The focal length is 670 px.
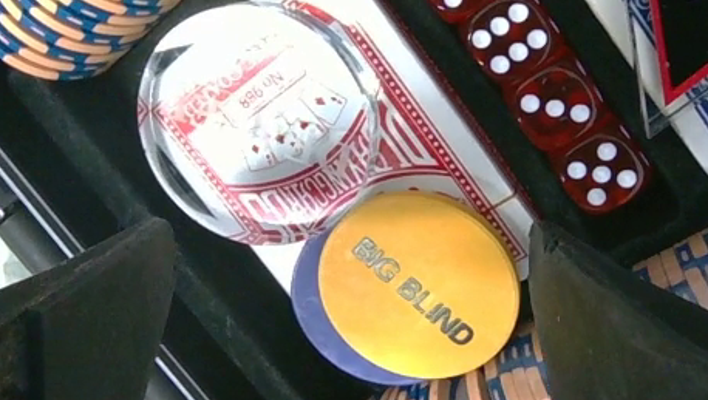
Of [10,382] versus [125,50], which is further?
[125,50]

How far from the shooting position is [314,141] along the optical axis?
0.510 feet

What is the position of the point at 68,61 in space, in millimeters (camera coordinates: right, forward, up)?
(-66, 156, 33)

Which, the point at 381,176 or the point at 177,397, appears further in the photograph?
the point at 177,397

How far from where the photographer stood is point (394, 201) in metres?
0.155

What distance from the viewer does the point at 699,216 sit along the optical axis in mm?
143

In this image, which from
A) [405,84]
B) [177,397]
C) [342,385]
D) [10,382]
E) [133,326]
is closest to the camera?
[10,382]

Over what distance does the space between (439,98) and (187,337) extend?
0.279ft

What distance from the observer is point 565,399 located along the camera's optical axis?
0.120m

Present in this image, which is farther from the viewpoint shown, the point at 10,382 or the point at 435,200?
the point at 435,200

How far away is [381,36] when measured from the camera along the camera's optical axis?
145 millimetres

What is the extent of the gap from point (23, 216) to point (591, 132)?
0.532ft

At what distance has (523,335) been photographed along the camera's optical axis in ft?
0.522

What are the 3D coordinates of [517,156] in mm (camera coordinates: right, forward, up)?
(38, 157, 10)

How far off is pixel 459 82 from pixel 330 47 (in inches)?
1.25

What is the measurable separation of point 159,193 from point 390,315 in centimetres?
6.4

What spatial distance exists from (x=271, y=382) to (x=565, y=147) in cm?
9.2

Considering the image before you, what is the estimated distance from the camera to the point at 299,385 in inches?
6.86

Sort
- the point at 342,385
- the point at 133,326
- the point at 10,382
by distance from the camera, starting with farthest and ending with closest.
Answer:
the point at 342,385 > the point at 133,326 > the point at 10,382

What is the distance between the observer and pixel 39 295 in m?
0.099

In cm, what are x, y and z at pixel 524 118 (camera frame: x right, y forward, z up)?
(3.8, 14.8, 1.8)

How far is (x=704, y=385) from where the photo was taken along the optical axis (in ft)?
0.225

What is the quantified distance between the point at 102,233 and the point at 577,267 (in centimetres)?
11.1
